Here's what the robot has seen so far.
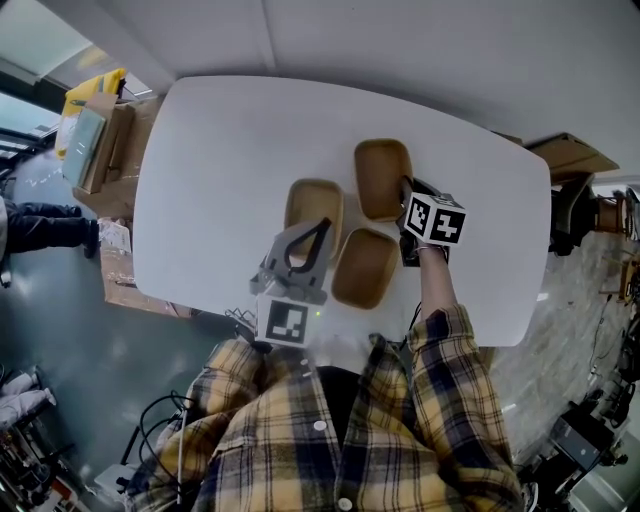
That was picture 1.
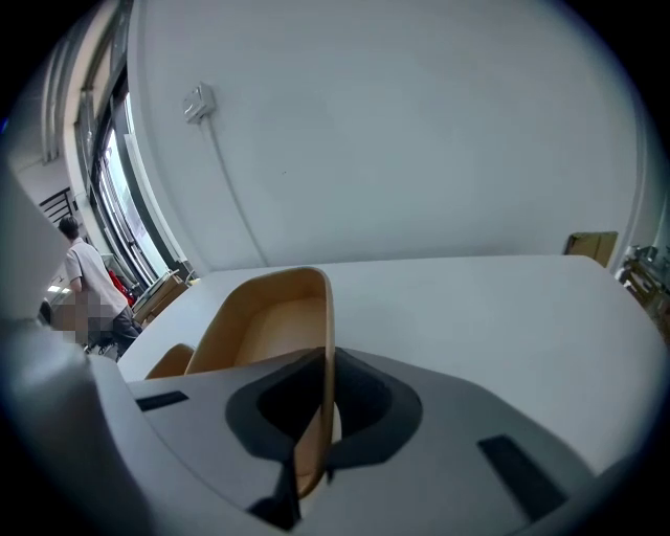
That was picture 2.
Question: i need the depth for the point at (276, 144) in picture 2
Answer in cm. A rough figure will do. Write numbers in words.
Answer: thirty centimetres

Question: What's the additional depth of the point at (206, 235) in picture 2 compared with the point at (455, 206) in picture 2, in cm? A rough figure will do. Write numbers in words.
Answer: twenty centimetres

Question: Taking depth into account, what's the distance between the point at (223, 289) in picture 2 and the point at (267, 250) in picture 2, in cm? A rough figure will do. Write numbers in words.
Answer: eighteen centimetres

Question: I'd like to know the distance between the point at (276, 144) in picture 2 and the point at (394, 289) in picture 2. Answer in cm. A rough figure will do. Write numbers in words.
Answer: thirty-nine centimetres

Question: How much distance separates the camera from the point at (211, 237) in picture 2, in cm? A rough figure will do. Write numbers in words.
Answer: forty-eight centimetres

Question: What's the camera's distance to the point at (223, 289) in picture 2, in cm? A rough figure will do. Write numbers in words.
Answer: forty-one centimetres

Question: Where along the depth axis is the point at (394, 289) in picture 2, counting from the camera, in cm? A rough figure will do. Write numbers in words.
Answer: twenty-five centimetres

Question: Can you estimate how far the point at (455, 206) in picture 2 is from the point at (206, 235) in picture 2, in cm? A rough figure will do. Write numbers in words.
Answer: seventy-five centimetres

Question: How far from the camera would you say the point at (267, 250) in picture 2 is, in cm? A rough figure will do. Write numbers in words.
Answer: forty-six centimetres

